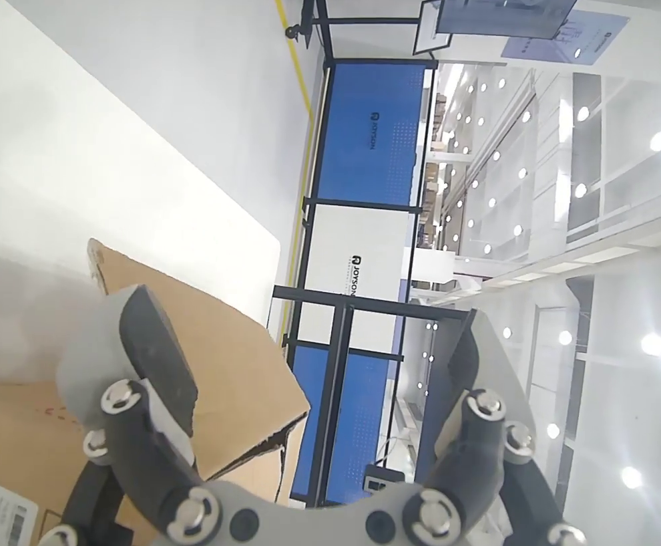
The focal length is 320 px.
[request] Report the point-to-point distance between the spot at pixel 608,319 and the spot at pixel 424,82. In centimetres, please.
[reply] 391
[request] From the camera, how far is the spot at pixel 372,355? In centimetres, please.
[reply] 299
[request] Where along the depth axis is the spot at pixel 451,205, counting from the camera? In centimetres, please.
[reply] 659
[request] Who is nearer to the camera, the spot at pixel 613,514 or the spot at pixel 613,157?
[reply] spot at pixel 613,514
